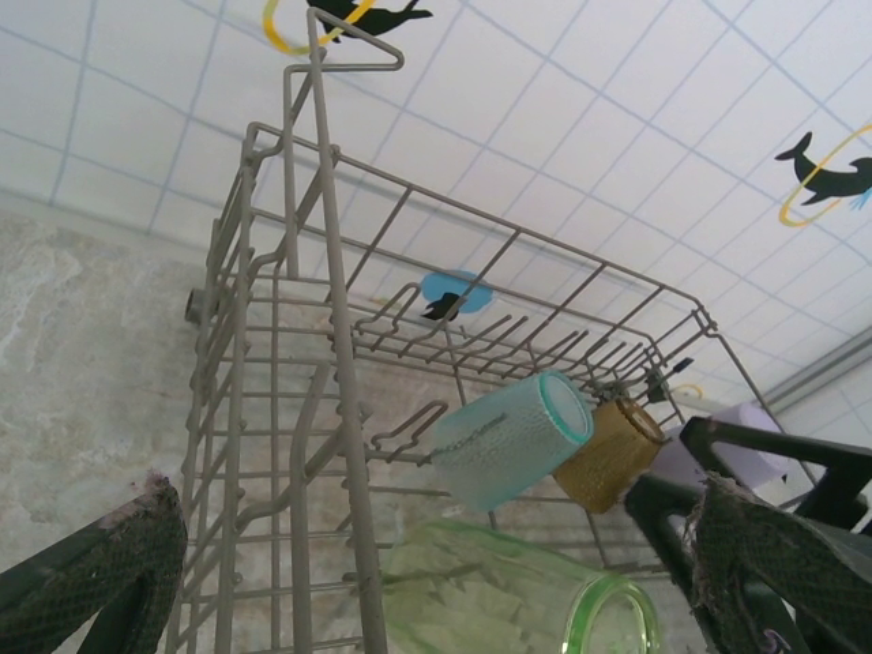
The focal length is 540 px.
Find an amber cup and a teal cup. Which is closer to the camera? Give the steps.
Amber cup: pixel (608, 455), depth: about 41.6 cm
Teal cup: pixel (515, 439), depth: about 35.0 cm
Compare the depths: 35.0 < 41.6
Answer: teal cup
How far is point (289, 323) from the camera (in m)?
0.472
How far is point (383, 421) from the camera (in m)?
0.458
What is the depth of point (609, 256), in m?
0.596
